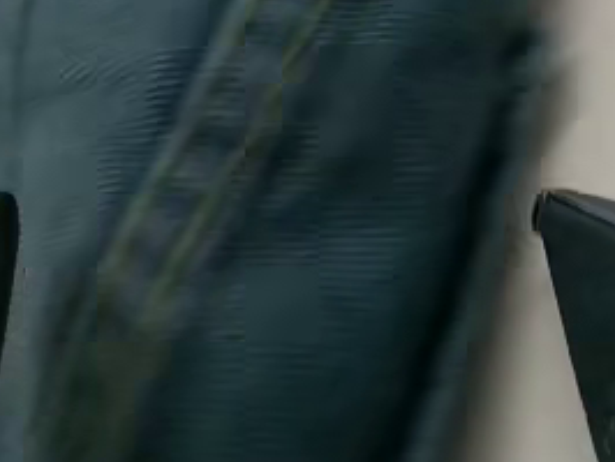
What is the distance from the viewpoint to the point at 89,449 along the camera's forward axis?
0.099 metres

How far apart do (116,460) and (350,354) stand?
0.028m

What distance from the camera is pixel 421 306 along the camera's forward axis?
0.108 meters

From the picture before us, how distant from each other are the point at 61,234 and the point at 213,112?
0.024 m

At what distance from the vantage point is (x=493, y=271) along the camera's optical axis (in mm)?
120

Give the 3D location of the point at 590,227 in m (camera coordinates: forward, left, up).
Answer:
(0.091, -0.028, 0.000)

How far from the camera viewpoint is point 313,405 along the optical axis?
10.0 cm

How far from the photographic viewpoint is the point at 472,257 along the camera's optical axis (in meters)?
0.117

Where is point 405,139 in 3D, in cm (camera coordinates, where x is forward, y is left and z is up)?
(11.1, -1.2, 1.1)

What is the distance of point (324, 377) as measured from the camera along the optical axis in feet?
0.332

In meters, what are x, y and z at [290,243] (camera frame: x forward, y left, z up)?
(0.105, 0.002, -0.001)

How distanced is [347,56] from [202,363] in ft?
0.132

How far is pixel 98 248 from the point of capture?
0.104m

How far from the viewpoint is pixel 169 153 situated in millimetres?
105

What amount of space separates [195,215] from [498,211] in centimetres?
4.3

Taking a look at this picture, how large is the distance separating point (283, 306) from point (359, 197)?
0.64 inches

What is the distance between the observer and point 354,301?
104 millimetres
